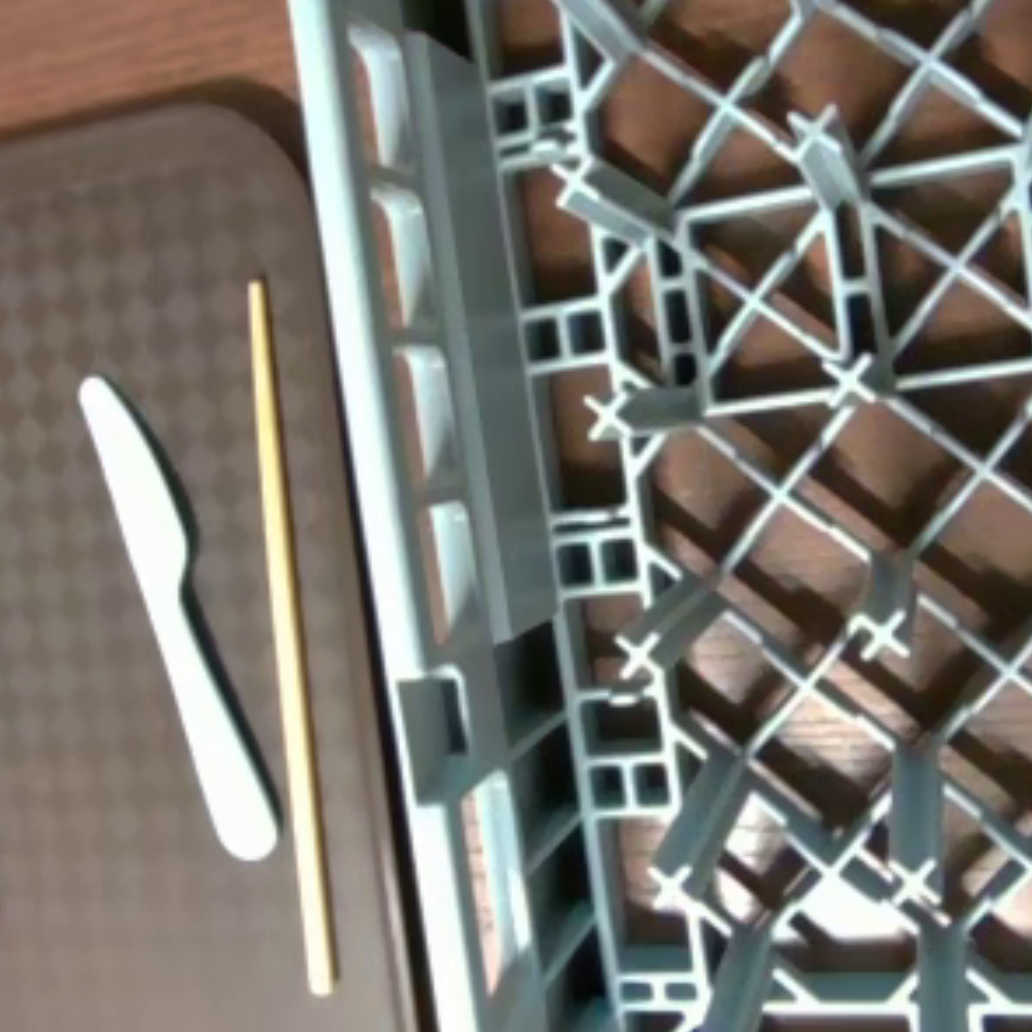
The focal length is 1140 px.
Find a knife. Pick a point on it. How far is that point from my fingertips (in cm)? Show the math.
Where the fingertips would meet: pixel (581, 901), depth ≈ 9.5 cm
Knife: pixel (239, 806), depth ≈ 38.5 cm
Ahead = object depth - fingertip depth = 38.5 - 9.5 = 29.0 cm
Right of the fingertips ≈ -11.7 cm
Down from the fingertips ≈ 7.5 cm
Total distance = sqrt(ahead^2 + right^2 + down^2) = sqrt(29.0^2 + (-11.7)^2 + 7.5^2) = 32.2 cm
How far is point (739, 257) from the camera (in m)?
0.32
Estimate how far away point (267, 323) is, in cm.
37.1
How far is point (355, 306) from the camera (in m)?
0.26
